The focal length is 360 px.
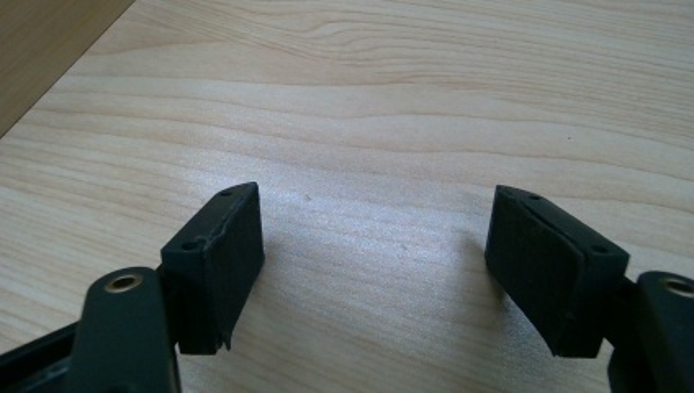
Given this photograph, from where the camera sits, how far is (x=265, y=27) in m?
0.15

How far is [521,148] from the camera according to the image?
12.4 centimetres

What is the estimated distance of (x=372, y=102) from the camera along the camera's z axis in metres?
0.13

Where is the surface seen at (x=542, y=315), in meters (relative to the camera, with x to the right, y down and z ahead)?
(0.039, 0.024, 0.070)

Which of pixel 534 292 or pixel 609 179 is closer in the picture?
pixel 534 292

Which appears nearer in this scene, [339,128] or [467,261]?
[467,261]

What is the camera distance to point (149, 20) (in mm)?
157

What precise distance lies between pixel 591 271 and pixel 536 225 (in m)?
0.01

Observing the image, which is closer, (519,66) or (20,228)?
(20,228)

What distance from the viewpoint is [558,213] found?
75 millimetres

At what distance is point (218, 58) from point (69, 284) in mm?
97

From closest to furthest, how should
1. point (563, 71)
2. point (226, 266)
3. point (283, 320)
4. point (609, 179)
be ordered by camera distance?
1. point (226, 266)
2. point (283, 320)
3. point (609, 179)
4. point (563, 71)

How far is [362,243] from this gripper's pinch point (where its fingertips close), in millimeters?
10

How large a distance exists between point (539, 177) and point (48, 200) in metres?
0.16

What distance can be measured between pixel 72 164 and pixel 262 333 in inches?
3.51

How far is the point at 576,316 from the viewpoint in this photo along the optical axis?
0.06m

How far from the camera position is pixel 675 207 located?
11.4cm

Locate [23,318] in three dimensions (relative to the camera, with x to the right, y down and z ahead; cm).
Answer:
(-8.8, 3.3, 9.6)

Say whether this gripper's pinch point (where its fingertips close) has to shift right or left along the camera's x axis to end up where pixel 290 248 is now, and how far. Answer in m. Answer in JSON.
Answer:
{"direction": "left", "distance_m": 0.026}

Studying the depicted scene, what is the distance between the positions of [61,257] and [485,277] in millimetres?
125

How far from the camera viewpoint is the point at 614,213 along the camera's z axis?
0.369 ft

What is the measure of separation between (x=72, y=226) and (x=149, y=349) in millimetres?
90

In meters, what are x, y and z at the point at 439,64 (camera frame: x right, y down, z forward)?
(0.038, -0.053, 0.144)

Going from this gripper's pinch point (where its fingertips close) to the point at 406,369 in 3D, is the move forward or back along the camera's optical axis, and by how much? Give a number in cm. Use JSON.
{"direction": "back", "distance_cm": 2.1}

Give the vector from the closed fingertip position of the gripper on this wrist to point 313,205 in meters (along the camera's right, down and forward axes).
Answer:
(-0.019, -0.004, 0.001)

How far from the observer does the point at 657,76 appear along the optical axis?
0.14m

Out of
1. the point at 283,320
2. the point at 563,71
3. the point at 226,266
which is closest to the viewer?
the point at 226,266
